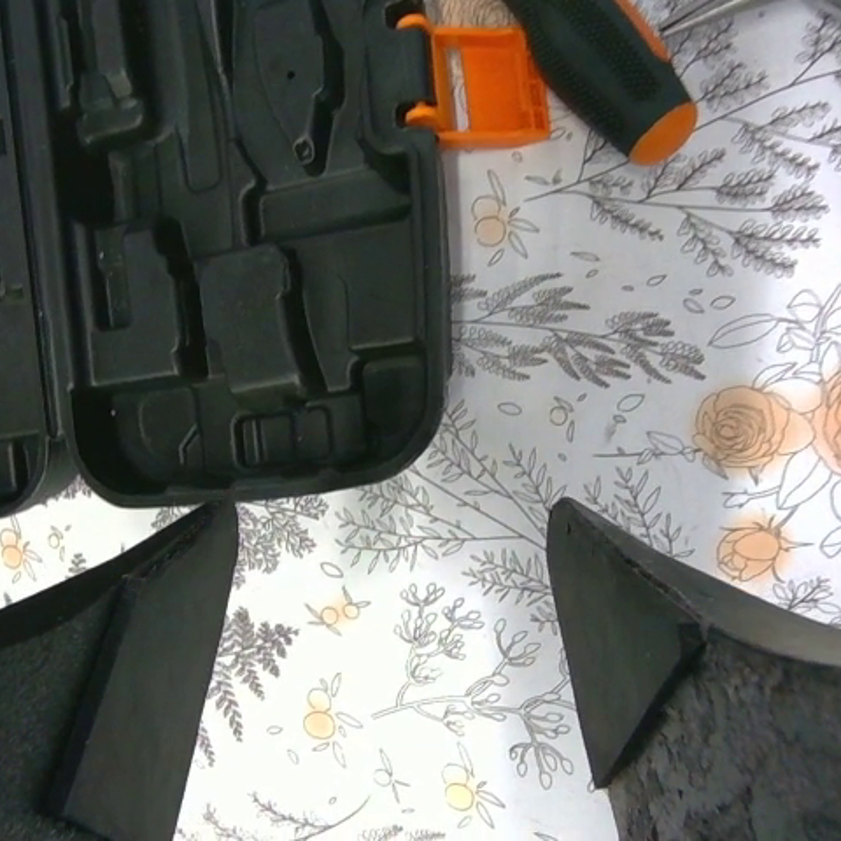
### The gripper must shift which way to line up with the orange-and-black screwdriver at pixel <600, 53>, left or right?
To line up with the orange-and-black screwdriver at pixel <600, 53>, the gripper must shift right.

### How far away does the case at pixel <135, 232> sit from the point where this was shot?
The photo places the case at pixel <135, 232> at a depth of 24.3cm.

### Give the straight-line distance between the orange plastic latch at pixel <505, 91> and the tool tip.
Distance from the claw tips to the orange plastic latch at pixel <505, 91> is estimated at 15.5cm.

### Where does the case at pixel <135, 232> sit laterally compared with the fingertips?
The horizontal offset in the image from the tool tip to the case at pixel <135, 232> is 9.1cm to the left.

